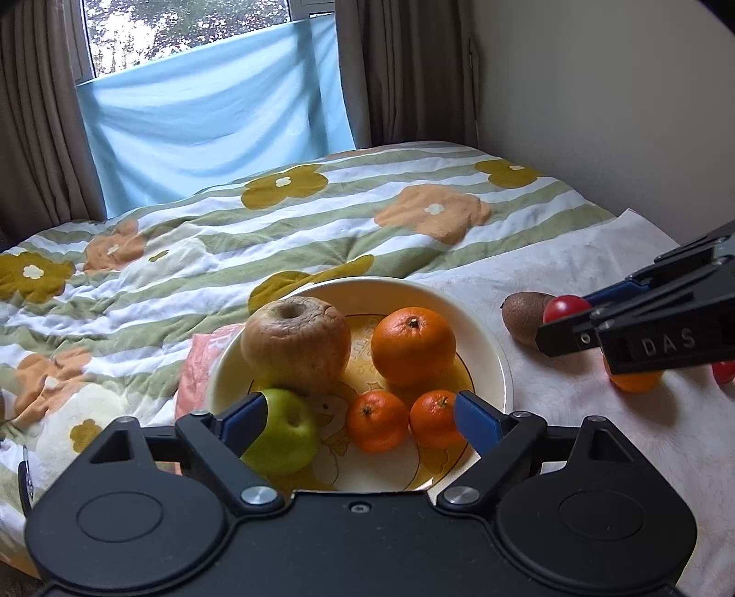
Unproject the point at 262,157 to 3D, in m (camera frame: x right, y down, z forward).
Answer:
(-0.419, -0.690, 1.304)

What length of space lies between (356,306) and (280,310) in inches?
3.16

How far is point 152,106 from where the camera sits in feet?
3.22

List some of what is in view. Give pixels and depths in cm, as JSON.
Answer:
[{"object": "cream bowl", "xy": [494, 354], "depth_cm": 21.3}, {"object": "brown kiwi", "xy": [524, 315], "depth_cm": 24.5}, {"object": "wrinkled brown apple", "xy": [296, 352], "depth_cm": 19.6}, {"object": "green apple", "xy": [285, 432], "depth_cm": 17.3}, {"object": "red round fruit", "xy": [564, 308], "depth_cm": 15.7}]

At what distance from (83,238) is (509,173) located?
1461 millimetres

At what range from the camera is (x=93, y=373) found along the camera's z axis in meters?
0.53

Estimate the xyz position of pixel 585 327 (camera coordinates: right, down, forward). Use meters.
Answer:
(0.098, 0.003, 0.126)

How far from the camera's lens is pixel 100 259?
821 mm

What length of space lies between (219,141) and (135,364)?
105.6 centimetres

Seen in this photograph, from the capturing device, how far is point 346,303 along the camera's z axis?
28.3 cm

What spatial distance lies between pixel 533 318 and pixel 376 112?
1344 mm

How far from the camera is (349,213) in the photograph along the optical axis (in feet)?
2.68

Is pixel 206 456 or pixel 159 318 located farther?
pixel 159 318

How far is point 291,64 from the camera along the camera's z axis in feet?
3.60

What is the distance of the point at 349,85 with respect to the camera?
3.731ft

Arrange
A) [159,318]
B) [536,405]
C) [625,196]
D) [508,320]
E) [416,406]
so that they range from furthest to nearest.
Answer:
[625,196], [159,318], [508,320], [536,405], [416,406]

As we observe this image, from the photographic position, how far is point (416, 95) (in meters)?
1.20

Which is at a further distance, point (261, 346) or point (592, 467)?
point (261, 346)
